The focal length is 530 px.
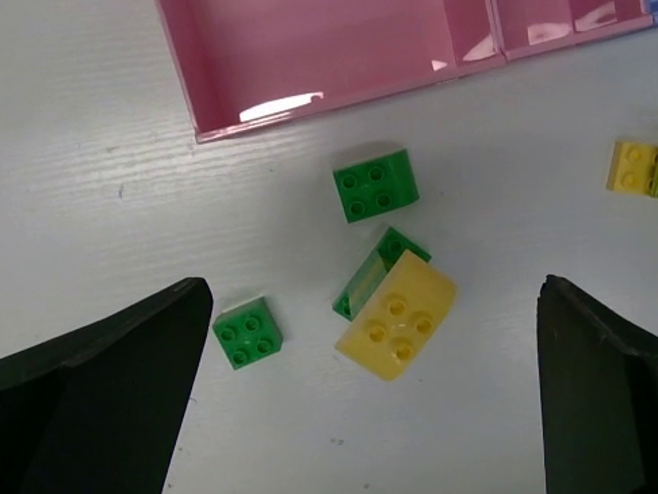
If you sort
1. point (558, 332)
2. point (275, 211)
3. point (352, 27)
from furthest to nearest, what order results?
point (275, 211) > point (352, 27) > point (558, 332)

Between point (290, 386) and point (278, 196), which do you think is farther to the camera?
point (290, 386)

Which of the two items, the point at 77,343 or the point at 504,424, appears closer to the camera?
the point at 77,343

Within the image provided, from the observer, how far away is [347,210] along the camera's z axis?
0.312 metres

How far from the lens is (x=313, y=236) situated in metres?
0.333

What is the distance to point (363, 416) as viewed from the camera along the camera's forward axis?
1.178 ft

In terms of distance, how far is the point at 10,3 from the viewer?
0.304m

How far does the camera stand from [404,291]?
0.832 ft

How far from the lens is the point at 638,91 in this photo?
0.315 metres

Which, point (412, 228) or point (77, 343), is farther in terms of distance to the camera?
point (412, 228)

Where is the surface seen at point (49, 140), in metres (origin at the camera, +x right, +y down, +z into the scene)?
(-0.162, -0.063, 0.320)

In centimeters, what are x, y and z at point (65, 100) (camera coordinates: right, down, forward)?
(-15.1, -8.5, 31.5)

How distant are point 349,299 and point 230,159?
0.110m

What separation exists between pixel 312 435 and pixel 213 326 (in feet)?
0.340

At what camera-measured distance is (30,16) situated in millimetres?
305

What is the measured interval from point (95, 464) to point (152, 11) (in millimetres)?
277

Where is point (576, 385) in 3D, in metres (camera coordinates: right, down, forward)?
(0.049, 0.028, 0.103)

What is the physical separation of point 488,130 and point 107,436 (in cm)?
28.1

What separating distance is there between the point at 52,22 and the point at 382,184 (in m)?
0.207

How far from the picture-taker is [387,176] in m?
0.308

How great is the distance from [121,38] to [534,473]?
389mm

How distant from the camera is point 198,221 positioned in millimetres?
331

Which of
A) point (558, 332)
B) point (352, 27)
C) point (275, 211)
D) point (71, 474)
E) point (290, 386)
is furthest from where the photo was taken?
point (290, 386)
